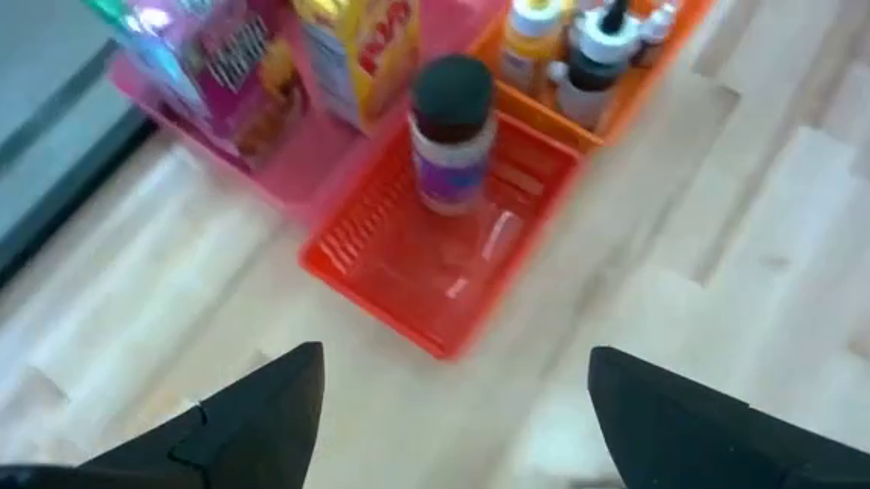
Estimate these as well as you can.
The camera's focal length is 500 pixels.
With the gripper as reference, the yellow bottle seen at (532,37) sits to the right.
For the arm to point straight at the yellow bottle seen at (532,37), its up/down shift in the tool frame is 9.2 cm up.
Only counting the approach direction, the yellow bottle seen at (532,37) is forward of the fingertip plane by 23.2 cm.
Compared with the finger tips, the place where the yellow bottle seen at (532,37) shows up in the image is higher.
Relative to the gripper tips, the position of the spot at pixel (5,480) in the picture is lower.
